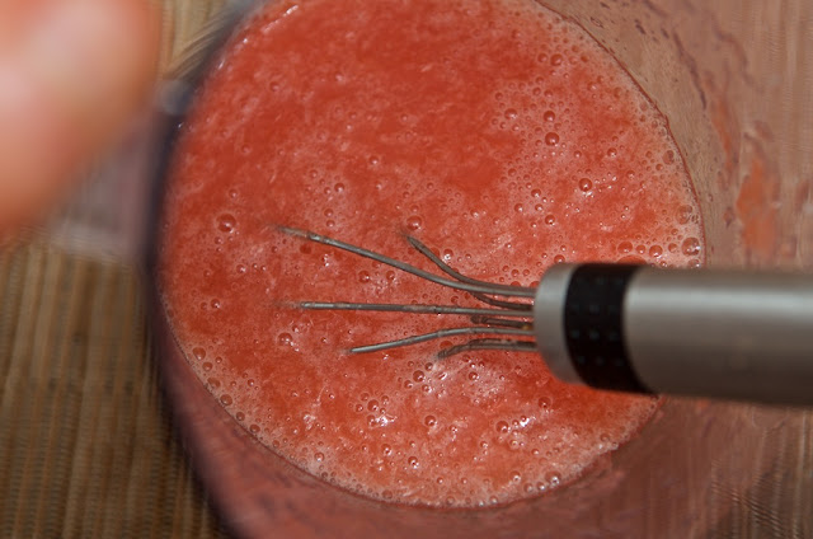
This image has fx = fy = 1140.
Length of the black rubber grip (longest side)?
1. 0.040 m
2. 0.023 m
2

